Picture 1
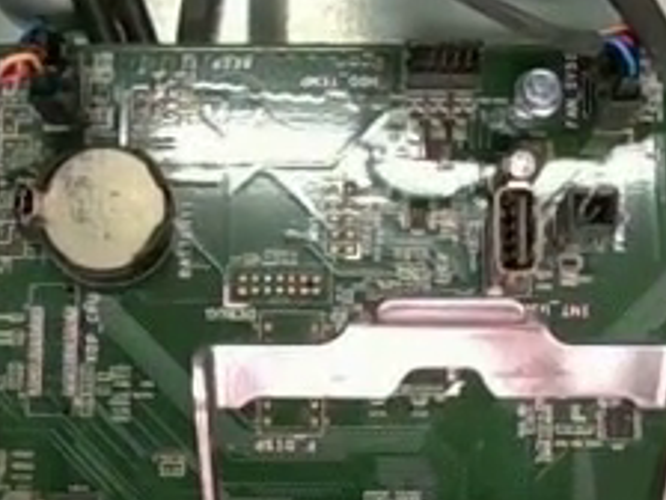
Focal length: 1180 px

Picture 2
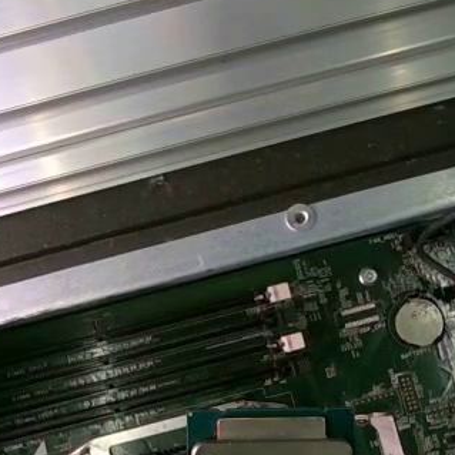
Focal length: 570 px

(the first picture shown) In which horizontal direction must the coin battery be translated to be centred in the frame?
Right
